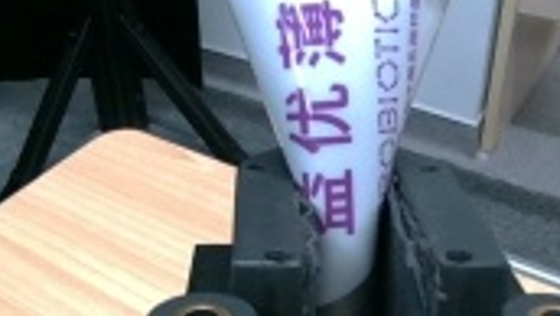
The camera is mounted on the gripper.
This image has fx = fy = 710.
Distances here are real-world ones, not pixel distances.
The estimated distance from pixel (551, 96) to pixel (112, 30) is 3.3 feet.
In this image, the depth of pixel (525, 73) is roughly 5.1 feet.
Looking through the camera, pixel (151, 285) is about 1.3 feet away.
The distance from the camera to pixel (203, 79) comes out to 5.7 feet.
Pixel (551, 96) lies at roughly 5.4 feet from the camera.
